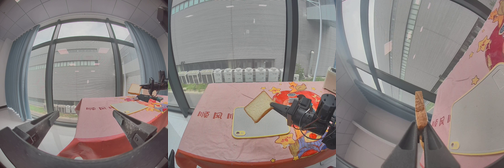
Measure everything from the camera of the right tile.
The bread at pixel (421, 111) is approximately 1.4 cm in width.
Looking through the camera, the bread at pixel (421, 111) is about 9.1 cm away.
